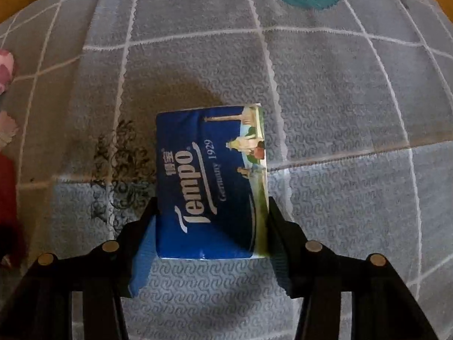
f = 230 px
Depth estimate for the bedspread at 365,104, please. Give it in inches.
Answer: 5.3 in.
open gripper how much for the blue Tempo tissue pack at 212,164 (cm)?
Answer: Close to 5.0 cm.
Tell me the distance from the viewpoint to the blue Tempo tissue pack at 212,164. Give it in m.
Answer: I'd say 0.101 m.
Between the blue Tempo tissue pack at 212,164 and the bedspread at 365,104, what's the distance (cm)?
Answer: roughly 12.1 cm
